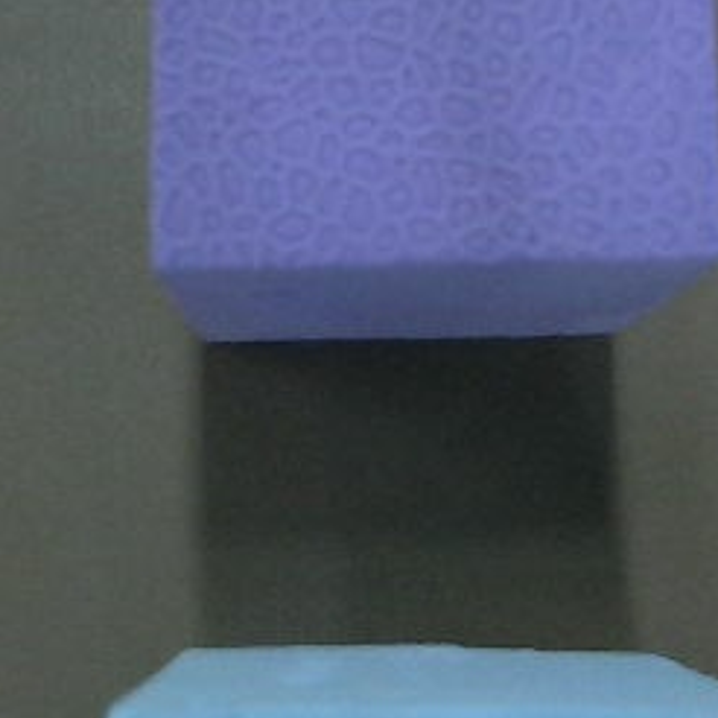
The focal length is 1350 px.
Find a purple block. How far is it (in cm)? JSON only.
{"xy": [439, 36], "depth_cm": 14.3}
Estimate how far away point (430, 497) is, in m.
0.195
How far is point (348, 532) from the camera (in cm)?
19.4
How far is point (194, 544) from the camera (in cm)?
19.4
